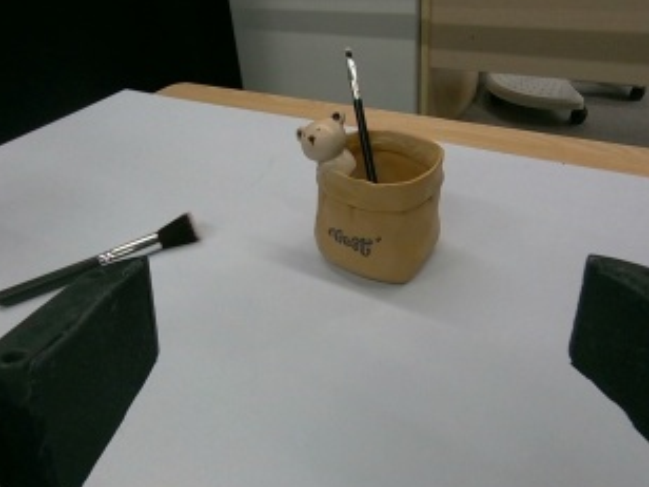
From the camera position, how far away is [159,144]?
517 millimetres

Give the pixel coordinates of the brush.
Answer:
[91, 262]

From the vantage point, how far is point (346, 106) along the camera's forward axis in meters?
0.594

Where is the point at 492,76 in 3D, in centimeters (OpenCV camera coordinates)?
(69.3, -68.9, 189.3)

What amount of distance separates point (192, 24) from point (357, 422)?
159.3 cm

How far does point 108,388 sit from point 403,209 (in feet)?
0.690

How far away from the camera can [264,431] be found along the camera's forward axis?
0.745 ft

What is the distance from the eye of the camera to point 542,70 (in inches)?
52.81

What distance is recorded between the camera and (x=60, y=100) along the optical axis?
135.8 cm

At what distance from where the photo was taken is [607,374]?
3.35 inches

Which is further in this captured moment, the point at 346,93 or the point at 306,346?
the point at 346,93

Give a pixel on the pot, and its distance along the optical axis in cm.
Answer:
(380, 207), 26.2 cm

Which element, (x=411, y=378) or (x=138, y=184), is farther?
(x=138, y=184)

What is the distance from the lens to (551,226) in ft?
1.081

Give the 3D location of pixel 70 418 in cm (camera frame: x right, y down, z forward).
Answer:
(-3.5, 2.4, 6.3)

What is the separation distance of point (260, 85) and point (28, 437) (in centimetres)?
196.7

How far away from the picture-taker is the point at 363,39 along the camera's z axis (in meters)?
1.534

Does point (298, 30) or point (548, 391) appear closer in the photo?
point (548, 391)

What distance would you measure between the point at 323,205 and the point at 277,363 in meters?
0.101
